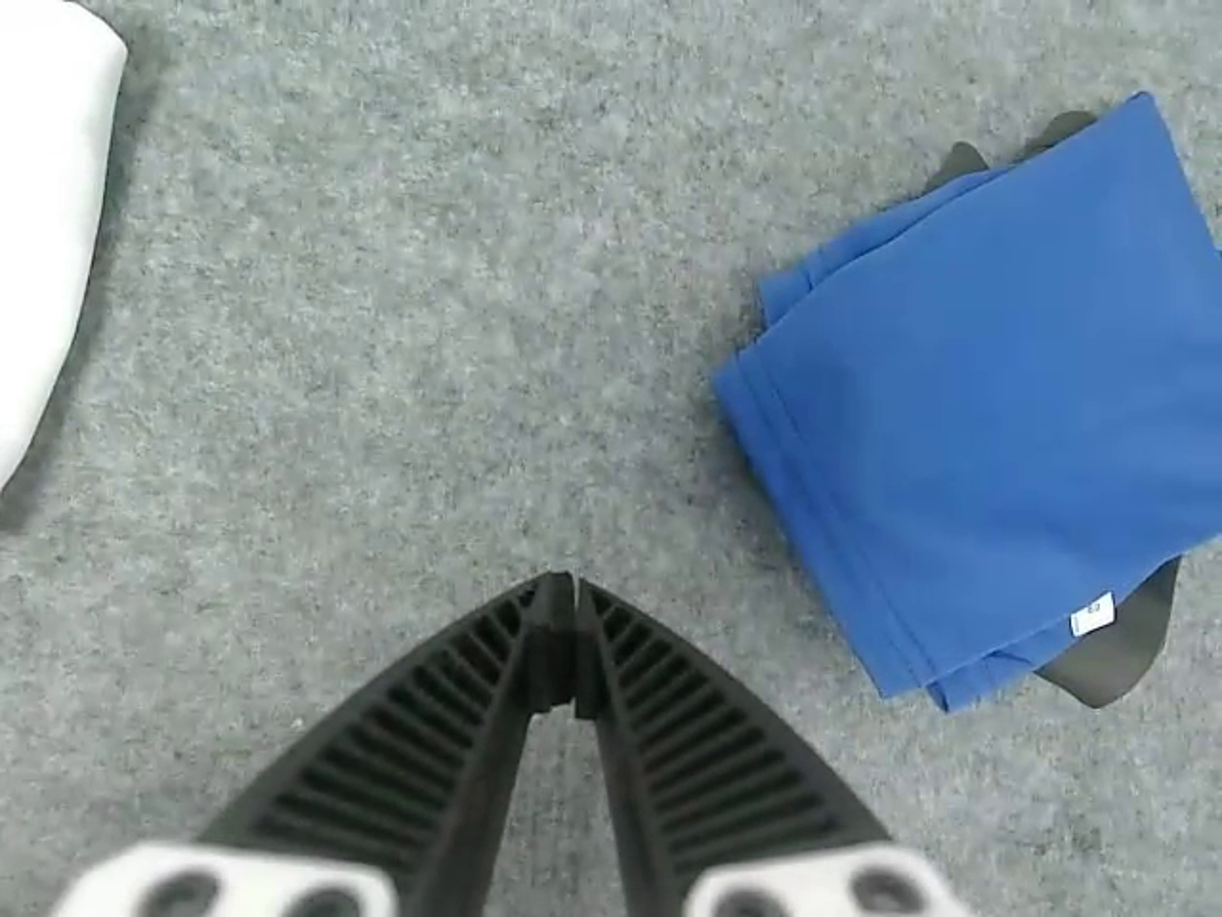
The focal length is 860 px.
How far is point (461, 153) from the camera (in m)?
0.275
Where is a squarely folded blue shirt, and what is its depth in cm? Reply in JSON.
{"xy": [993, 402], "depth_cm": 26.7}
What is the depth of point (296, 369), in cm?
25.9
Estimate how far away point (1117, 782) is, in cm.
31.3
